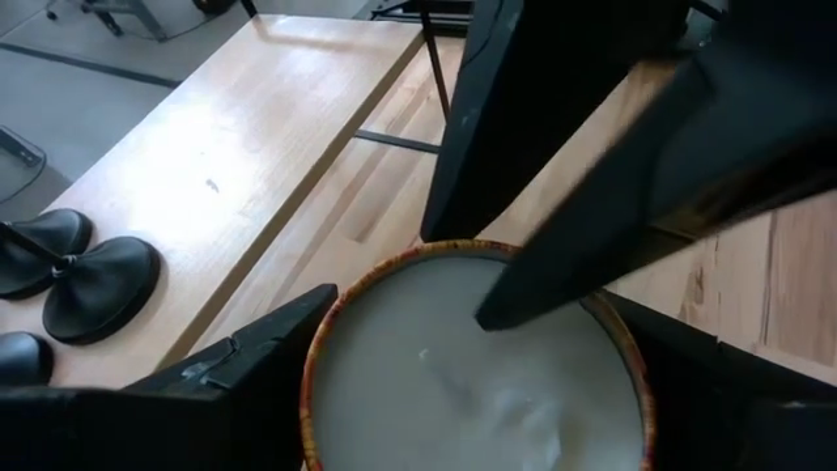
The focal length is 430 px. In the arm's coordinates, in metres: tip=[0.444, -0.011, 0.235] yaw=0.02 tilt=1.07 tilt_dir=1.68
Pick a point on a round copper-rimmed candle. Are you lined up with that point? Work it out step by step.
Round copper-rimmed candle: pixel (472, 373)
Where the gripper would land if lowered straight down: (460, 313)
Gap right in the picture ≈ 0.002 m
Gap up in the picture ≈ -0.026 m
Picture right, in the arm's axes = (cos(yaw), sin(yaw)) = (cos(0.02), sin(0.02)) = (1.000, 0.020)
Picture up, in the arm's axes = (-sin(yaw), cos(yaw)) = (-0.020, 1.000)
Move = gap right × picture right + gap up × picture up = 0.002 × (1.000, 0.020) + (-0.026) × (-0.020, 1.000) = (0.003, -0.026) m
New position = tip + move = (0.444, -0.011) + (0.003, -0.026) = (0.447, -0.037) m
Length of the move = √(0.003² + (-0.026)²) = 0.026 m
Lined up (within 0.02 m)? 0.026 ≥ 0.02, so no
